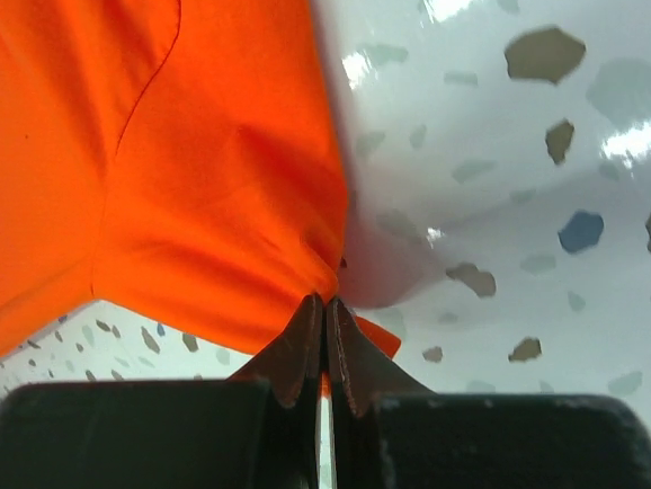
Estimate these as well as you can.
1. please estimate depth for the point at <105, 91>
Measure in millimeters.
Around 196 mm.
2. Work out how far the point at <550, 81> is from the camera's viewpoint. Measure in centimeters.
Around 13.2 cm.
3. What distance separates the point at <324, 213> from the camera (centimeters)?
Around 17.4 cm.
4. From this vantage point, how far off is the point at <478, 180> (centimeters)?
Around 15.4 cm.
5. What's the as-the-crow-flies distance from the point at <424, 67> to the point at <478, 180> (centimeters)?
Around 4.2 cm.
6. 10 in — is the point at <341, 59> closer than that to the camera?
Yes.
